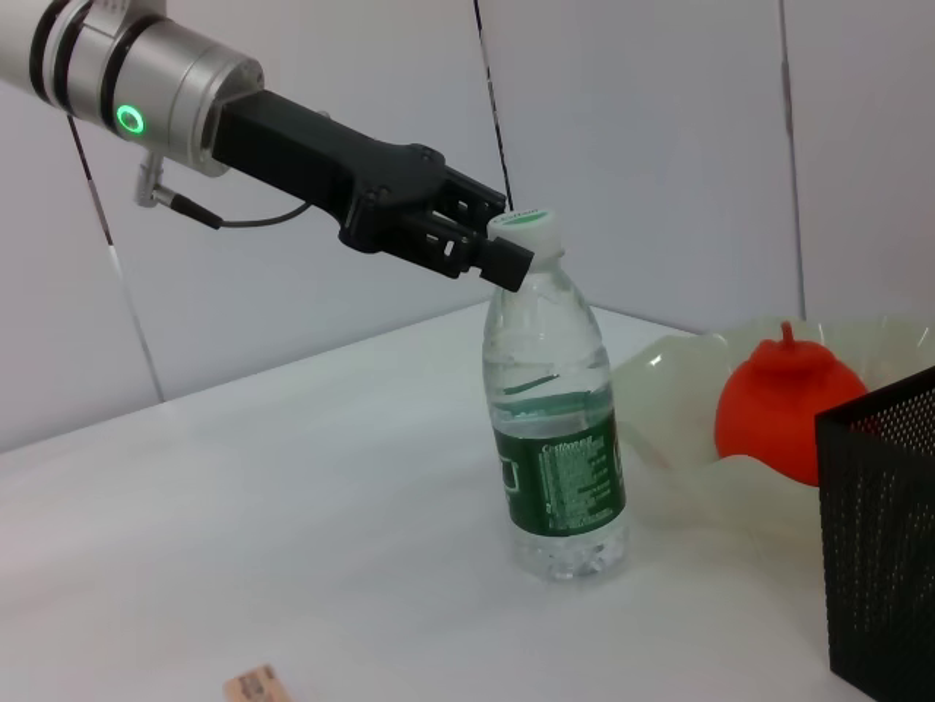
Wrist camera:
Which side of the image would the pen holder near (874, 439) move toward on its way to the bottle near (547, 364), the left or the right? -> left
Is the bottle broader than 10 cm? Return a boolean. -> False
